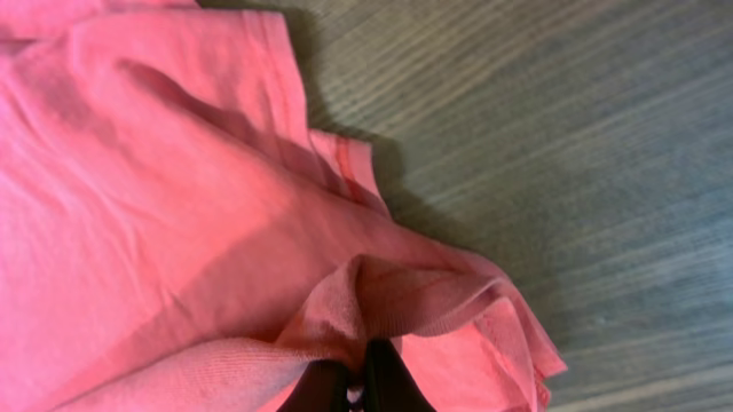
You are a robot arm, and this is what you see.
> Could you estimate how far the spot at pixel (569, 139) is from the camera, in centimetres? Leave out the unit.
12
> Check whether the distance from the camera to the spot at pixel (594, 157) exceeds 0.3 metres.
no
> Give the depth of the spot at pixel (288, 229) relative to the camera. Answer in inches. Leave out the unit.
6
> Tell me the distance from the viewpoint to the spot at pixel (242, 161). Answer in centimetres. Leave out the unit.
15
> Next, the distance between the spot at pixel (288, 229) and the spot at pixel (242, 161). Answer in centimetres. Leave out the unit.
3
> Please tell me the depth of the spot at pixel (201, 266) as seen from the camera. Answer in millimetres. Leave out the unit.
176
